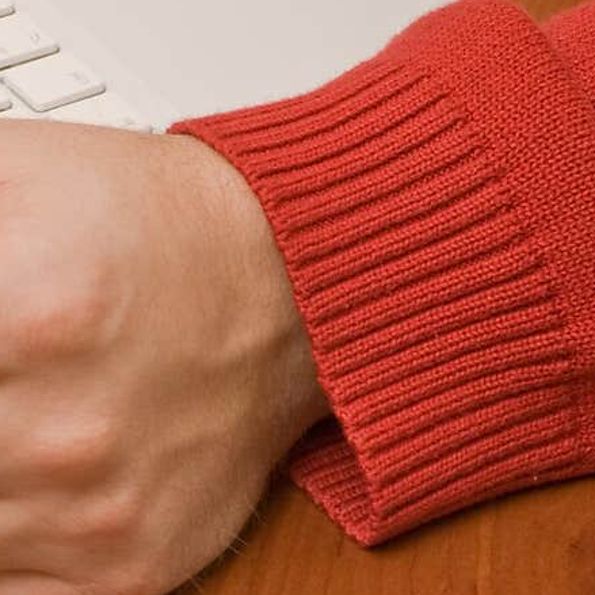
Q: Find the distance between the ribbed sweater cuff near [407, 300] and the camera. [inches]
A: 29.0 inches
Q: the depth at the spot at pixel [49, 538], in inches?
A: 27.6 inches
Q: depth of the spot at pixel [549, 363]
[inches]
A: 29.3 inches
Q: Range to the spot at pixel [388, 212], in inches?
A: 29.1 inches
